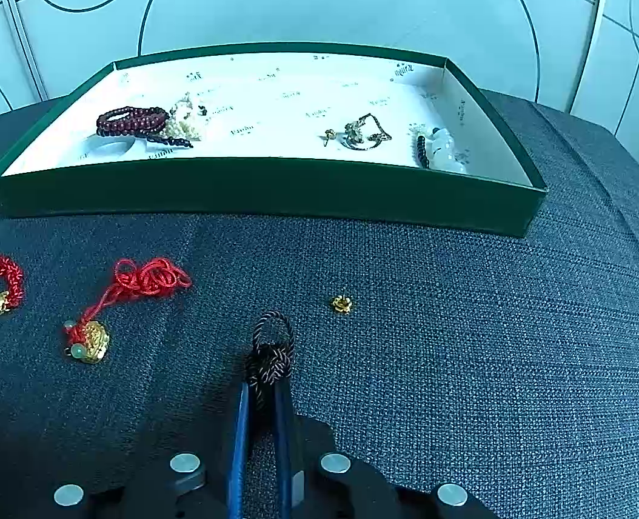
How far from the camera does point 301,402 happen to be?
126mm

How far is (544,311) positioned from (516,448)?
0.073 m

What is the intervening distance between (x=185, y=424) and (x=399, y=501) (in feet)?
0.270

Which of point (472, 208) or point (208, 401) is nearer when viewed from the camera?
point (208, 401)

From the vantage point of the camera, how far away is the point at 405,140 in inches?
9.84

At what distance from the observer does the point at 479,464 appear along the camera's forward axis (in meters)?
0.112

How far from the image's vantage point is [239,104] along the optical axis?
28.2 centimetres

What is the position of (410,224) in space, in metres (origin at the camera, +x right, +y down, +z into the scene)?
(0.048, -0.019, 0.193)

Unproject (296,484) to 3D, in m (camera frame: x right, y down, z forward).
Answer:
(-0.004, 0.047, 0.068)

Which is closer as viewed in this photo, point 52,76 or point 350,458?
point 350,458

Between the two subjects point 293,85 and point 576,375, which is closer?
point 576,375

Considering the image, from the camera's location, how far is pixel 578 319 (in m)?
0.158

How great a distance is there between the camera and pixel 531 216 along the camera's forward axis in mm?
179

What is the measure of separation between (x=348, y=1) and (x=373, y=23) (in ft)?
0.124

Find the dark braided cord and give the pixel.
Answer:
(271, 357)

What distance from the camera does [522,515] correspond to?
0.320 ft

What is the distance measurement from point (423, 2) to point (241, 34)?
206 mm

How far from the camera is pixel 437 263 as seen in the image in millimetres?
175
